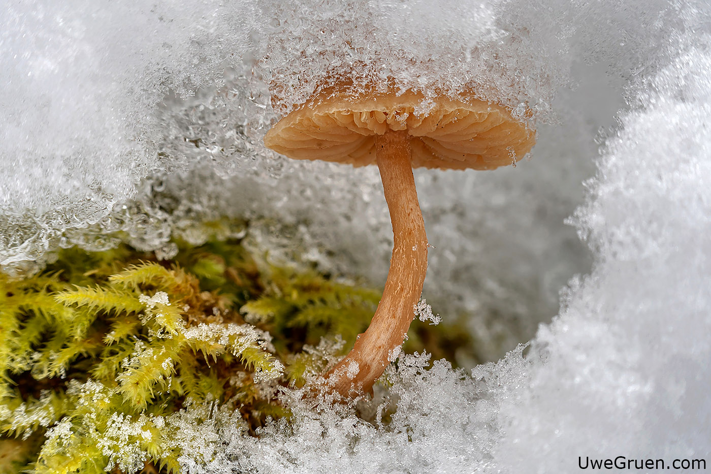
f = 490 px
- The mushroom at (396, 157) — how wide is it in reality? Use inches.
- 1.1 inches
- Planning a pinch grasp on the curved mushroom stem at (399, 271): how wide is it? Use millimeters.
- 4 millimeters
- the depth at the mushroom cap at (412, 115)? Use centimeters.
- 5.1 centimeters
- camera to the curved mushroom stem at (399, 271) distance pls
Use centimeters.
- 5.7 centimeters
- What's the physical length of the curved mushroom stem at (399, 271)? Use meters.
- 0.030 meters
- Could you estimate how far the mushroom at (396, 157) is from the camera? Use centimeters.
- 5.8 centimeters
